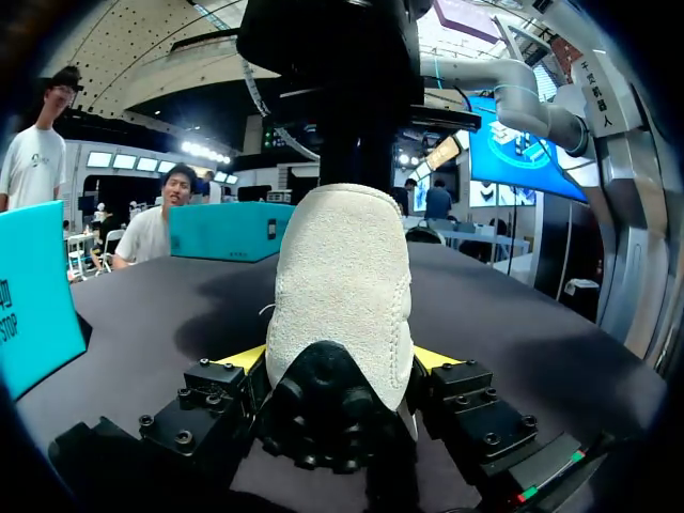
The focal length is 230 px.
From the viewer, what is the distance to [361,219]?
2.78 inches

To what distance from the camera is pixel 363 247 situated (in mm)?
71

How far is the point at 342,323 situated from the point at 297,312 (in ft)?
0.05

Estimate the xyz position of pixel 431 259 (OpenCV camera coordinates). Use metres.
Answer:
(0.274, -0.008, 0.642)

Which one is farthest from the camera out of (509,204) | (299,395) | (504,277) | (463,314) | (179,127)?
(179,127)

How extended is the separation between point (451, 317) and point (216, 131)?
22.993ft

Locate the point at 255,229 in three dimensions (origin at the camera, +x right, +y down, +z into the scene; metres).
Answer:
(-0.192, -0.074, 0.489)

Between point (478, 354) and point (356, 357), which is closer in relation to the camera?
point (356, 357)

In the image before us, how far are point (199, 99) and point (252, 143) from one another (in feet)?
7.33

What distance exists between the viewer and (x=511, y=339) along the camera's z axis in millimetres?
188

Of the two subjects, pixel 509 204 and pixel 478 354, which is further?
pixel 509 204

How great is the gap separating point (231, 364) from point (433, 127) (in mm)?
145

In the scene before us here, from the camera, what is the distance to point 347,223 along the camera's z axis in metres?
0.07

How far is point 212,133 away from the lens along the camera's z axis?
4906mm

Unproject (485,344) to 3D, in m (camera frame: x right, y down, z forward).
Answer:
(0.150, 0.085, 0.187)

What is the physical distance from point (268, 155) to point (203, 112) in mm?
2501

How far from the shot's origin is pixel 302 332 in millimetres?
71

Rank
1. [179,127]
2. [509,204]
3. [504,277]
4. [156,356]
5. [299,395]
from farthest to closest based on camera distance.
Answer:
[179,127]
[509,204]
[504,277]
[156,356]
[299,395]

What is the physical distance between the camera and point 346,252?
71 millimetres

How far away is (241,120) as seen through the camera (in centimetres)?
496.3

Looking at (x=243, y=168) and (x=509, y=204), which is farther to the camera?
(x=243, y=168)

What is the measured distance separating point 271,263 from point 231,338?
12.94 inches

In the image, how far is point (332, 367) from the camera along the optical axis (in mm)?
64
